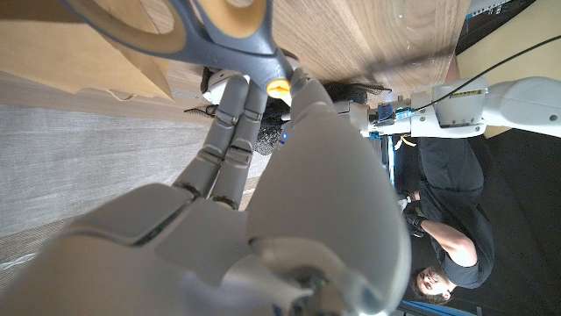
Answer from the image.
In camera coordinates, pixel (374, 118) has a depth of 38.4 centimeters.
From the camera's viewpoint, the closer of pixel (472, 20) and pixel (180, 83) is pixel (180, 83).
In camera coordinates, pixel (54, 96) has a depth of 37.8 centimeters.
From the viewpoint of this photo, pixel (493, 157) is 148.2 centimeters away.
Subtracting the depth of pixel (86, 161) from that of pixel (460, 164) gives 89.2 centimeters.
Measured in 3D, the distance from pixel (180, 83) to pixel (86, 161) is 34.9 centimeters.
